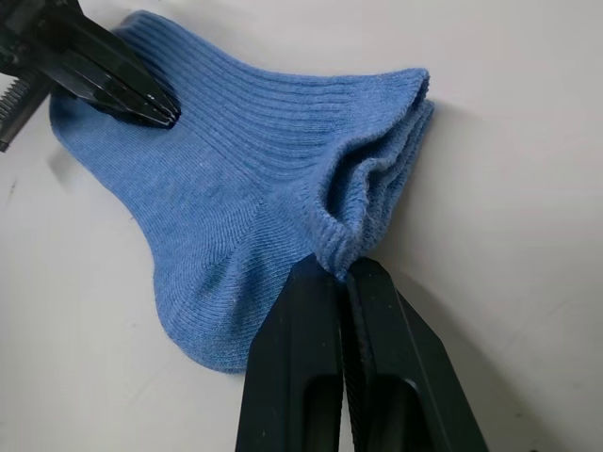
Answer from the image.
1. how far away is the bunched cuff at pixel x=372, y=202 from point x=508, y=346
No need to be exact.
Approx. 2 inches.
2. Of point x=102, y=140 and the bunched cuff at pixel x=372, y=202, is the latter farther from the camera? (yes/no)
No.
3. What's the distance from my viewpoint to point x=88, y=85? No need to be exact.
Approx. 6 inches.
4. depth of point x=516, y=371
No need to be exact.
Approx. 3 inches.
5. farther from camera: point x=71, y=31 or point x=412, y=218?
Point x=71, y=31.
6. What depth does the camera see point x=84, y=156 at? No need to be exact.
Approx. 7 inches.
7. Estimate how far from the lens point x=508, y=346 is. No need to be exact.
Approx. 3 inches.
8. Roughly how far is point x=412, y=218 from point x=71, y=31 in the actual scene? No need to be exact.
Approx. 7 inches.
